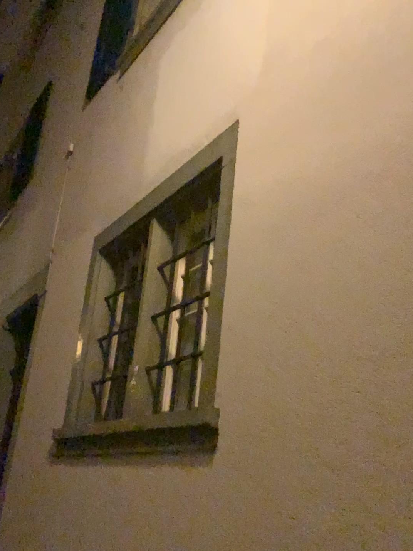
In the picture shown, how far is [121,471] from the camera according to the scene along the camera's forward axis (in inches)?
116

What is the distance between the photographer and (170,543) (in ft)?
7.87

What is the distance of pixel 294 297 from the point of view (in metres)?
2.13

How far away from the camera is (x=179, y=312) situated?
3112 mm

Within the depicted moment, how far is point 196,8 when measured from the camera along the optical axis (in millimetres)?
3788

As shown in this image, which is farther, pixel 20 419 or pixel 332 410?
pixel 20 419

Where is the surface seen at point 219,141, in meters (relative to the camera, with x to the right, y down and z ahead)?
(0.06, -0.64, 2.95)

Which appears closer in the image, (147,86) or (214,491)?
(214,491)

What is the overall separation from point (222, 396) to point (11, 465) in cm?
301

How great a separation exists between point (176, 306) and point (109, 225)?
1.06 m

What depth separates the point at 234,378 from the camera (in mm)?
2340

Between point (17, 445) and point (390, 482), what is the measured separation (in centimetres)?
379

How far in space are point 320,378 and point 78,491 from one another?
6.48ft

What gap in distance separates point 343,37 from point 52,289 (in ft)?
10.5

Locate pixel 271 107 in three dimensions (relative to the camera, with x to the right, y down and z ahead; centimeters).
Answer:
(27, -71, 260)

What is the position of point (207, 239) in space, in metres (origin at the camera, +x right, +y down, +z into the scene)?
(0.01, -0.18, 3.08)

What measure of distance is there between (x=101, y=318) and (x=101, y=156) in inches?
58.4

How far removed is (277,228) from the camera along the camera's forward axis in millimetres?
2334

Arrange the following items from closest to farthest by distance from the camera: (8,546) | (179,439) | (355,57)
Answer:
(355,57)
(179,439)
(8,546)

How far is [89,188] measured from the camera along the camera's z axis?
4919 millimetres

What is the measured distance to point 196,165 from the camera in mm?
3122

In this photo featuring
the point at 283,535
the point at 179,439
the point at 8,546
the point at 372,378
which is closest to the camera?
the point at 372,378

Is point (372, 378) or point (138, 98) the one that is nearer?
point (372, 378)
